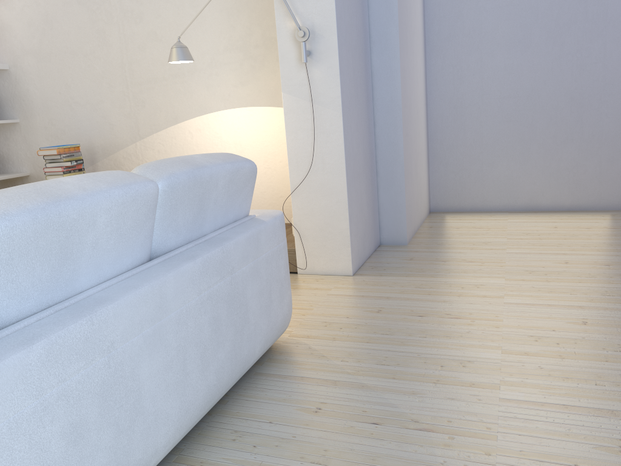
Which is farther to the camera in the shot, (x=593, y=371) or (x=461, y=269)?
(x=461, y=269)

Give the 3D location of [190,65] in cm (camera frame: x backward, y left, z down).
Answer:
(-401, 89, -125)

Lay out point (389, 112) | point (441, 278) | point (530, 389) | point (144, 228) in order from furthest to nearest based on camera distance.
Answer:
point (389, 112), point (441, 278), point (530, 389), point (144, 228)

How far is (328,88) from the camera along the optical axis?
2.97 metres

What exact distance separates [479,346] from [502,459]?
72cm

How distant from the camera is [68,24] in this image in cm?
429

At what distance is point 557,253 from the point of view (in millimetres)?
3310

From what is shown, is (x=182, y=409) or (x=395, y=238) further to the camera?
(x=395, y=238)

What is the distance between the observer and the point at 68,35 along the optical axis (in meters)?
4.32

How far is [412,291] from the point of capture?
9.34 feet

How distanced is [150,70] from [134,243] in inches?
118

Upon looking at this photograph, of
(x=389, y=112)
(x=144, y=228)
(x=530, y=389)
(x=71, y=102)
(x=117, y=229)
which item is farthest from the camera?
(x=71, y=102)

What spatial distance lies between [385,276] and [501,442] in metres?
1.62

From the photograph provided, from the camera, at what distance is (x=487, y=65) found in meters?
4.40

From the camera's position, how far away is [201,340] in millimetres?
1629

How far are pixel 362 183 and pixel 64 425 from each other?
252cm

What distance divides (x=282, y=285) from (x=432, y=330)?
69 centimetres

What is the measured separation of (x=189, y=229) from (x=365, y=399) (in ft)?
2.72

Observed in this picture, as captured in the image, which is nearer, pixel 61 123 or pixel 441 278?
pixel 441 278

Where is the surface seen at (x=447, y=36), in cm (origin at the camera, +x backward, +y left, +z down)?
(-445, -114, -163)

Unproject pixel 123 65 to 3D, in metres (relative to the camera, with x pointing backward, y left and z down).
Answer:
(-4.21, 1.46, -1.31)

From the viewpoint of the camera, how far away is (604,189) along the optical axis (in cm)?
432

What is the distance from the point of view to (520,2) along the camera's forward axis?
13.8 ft
